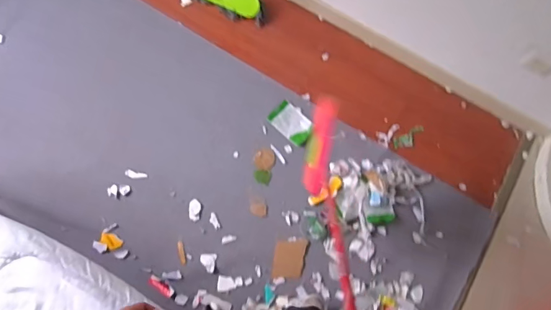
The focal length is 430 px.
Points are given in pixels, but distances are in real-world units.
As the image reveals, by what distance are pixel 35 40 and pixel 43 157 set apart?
0.487m

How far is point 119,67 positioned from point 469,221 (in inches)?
57.97

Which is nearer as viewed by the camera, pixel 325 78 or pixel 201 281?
pixel 201 281

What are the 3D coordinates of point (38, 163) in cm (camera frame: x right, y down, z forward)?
(-89.0, 3.4, 159.7)

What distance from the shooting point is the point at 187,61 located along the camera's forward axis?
5.675 ft

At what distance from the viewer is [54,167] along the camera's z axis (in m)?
1.590

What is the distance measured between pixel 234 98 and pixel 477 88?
956mm

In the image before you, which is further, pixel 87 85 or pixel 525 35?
pixel 87 85

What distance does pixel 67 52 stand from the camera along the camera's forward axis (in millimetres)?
1715

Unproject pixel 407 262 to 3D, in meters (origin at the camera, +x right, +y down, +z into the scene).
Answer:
(0.479, 0.391, 1.548)

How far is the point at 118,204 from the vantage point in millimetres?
1553

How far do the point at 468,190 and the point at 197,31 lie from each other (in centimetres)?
125.6

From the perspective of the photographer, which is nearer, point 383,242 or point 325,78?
point 383,242

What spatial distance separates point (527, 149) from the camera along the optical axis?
65.42 inches

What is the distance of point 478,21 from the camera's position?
1.544m

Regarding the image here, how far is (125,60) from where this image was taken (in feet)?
5.630

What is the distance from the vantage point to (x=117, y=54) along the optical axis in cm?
172.0

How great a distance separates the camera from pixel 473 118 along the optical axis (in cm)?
167.3

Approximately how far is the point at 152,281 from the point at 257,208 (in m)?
0.444

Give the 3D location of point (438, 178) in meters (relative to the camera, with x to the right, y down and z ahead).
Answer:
(0.620, 0.089, 1.620)

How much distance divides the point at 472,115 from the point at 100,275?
144.1 centimetres
